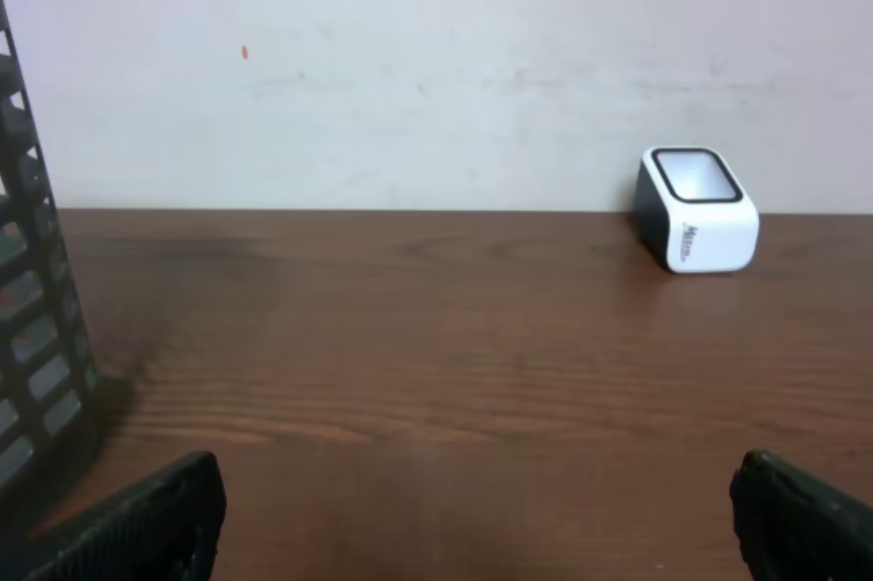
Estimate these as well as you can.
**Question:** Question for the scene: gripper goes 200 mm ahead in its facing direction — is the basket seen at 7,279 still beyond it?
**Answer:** nope

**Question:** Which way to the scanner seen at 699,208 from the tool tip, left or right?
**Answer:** right

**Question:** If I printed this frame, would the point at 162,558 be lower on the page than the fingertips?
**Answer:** yep

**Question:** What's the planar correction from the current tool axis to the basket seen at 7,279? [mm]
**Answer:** 209 mm left and 25 mm down

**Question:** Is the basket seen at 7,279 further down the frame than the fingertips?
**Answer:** nope

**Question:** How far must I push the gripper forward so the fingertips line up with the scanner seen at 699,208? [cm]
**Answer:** 39.5 cm

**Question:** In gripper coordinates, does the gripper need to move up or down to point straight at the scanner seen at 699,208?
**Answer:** down

